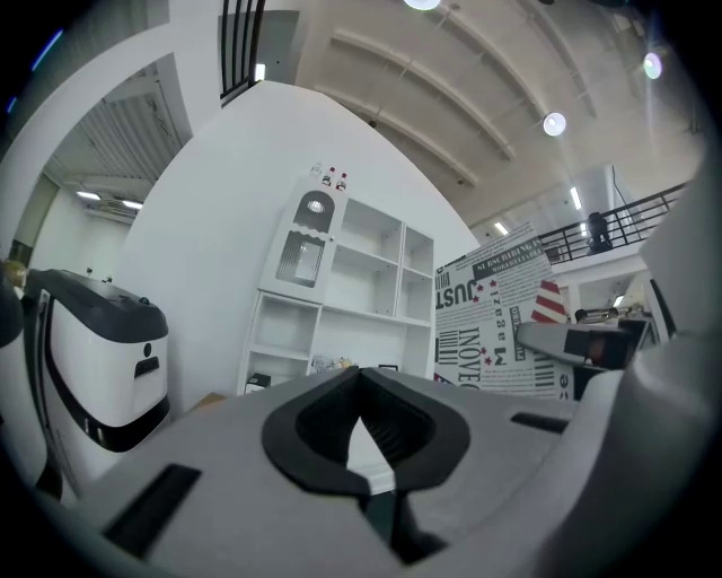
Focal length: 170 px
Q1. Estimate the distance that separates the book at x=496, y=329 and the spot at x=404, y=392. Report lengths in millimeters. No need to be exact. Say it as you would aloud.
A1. One hundred sixty-one millimetres

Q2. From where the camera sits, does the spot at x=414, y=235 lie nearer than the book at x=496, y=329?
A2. No

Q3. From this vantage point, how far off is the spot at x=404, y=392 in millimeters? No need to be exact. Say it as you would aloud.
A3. Seventy-four millimetres

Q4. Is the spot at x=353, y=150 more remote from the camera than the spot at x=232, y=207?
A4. Yes

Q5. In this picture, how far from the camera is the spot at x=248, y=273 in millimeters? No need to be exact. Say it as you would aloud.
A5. Eight hundred fifty-one millimetres

